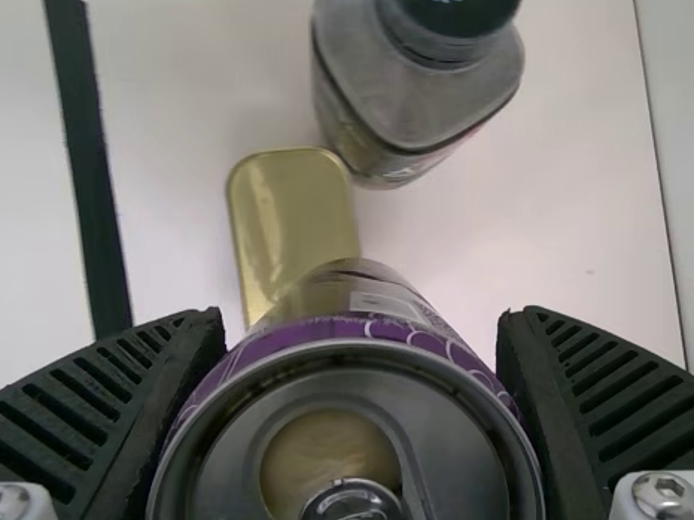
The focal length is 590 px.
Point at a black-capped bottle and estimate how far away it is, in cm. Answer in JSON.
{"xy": [417, 48], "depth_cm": 16.4}
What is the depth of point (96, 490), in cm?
7.2
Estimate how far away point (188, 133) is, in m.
0.300
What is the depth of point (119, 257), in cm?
29.3
